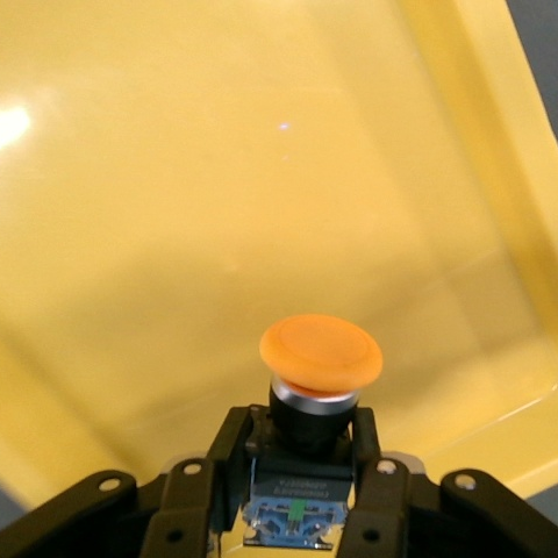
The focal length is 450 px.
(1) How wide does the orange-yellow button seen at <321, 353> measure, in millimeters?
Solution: Roughly 38mm
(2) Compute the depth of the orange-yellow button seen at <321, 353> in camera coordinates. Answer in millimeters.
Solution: Roughly 139mm
